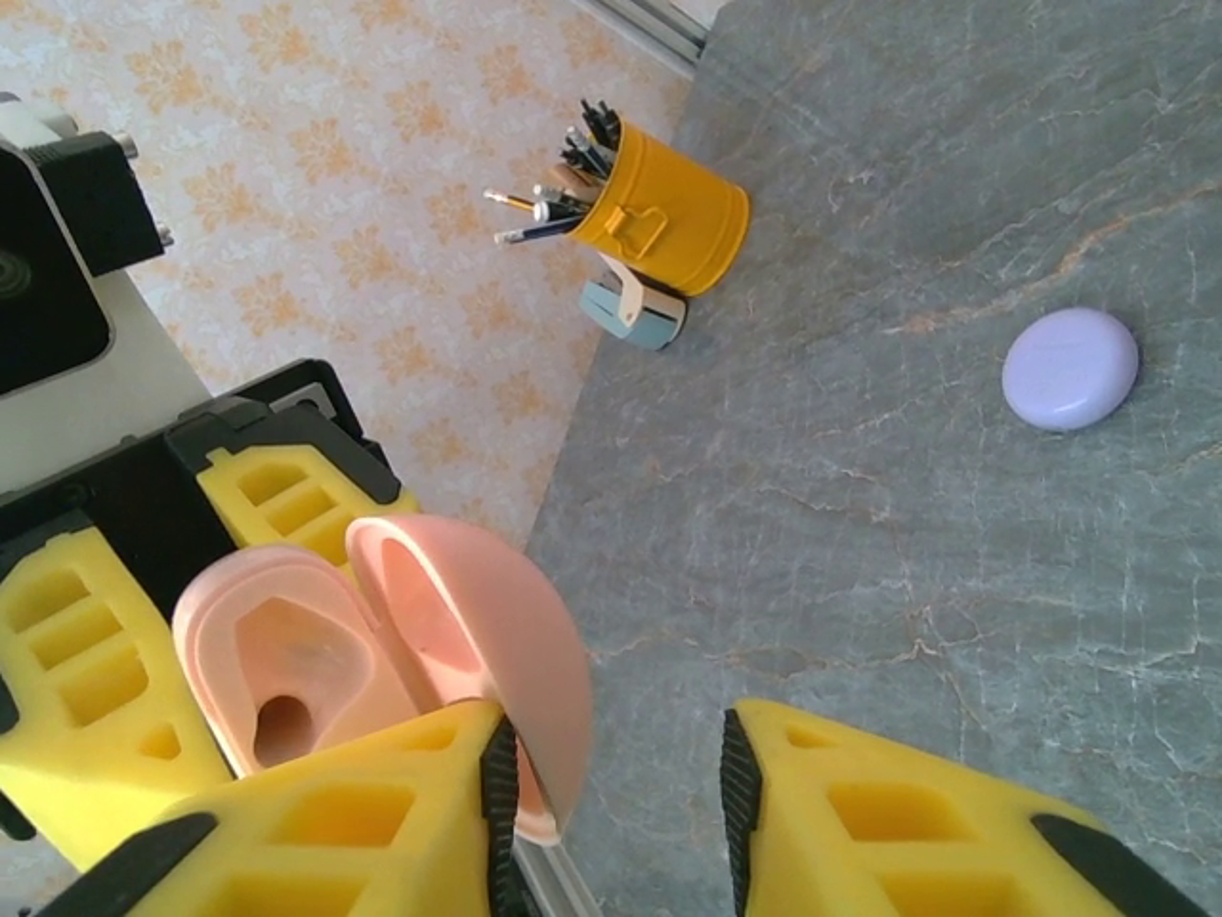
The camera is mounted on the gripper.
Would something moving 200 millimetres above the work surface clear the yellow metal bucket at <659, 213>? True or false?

True.

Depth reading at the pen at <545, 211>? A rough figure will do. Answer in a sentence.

Along the camera's viewing axis, the pen at <545, 211> is 534 millimetres out.

